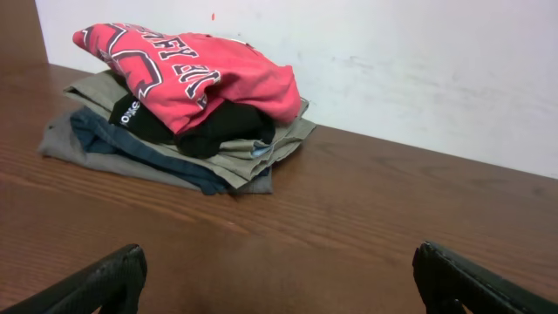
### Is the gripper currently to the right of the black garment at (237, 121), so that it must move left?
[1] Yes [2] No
1

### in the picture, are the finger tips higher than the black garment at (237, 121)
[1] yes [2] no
2

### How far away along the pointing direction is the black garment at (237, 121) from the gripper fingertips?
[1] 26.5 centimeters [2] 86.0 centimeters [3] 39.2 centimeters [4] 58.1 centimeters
1

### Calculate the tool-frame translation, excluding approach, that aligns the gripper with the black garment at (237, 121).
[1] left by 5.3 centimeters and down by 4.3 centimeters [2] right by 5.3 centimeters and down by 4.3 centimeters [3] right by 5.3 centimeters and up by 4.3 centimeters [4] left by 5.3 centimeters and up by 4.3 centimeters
1

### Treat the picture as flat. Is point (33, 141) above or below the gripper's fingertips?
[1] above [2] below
1

